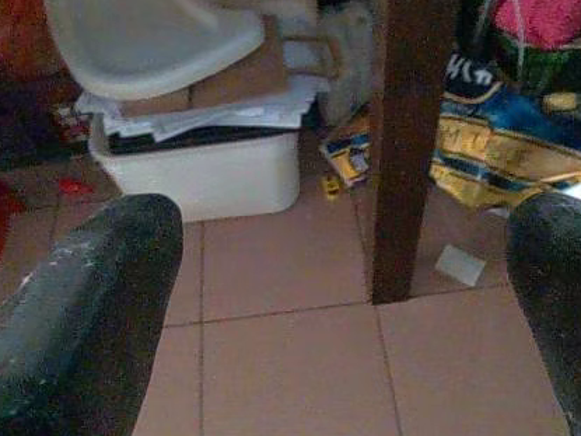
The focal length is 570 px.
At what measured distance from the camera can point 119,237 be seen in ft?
0.256

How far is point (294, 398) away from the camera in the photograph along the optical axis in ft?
2.795

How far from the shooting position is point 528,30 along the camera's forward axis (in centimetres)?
85.2

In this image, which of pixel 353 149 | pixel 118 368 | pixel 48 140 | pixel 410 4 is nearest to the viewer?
pixel 118 368

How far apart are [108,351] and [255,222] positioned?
0.959 meters

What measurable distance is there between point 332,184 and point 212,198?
221 mm

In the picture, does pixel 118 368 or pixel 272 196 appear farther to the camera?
pixel 272 196

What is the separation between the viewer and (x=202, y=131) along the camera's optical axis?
84.7 cm

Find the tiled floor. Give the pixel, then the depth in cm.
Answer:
(277, 376), 87.2 cm

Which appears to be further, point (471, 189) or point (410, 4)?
point (471, 189)

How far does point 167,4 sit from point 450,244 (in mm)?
617

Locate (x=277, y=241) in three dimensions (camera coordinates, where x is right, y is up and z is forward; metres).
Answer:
(-0.022, -0.041, 0.999)

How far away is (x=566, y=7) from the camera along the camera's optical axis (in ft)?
2.683

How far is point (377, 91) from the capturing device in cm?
57.5

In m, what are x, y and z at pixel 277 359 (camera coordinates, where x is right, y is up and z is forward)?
(-0.019, -0.217, 0.885)

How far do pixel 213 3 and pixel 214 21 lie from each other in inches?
2.00

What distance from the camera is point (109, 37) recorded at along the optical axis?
891mm

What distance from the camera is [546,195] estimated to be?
0.097 m
